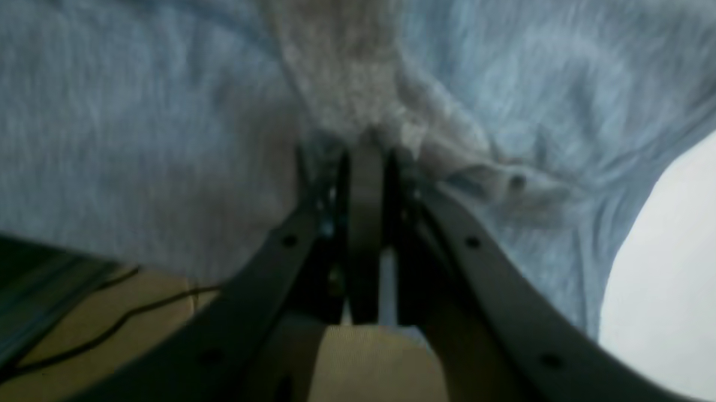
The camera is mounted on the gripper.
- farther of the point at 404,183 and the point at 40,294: The point at 40,294.
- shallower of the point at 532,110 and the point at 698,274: The point at 532,110.
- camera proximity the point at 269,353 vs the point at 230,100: The point at 269,353.
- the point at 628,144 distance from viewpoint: 164 mm.
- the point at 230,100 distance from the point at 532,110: 126 mm.
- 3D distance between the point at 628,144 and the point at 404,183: 120 mm.
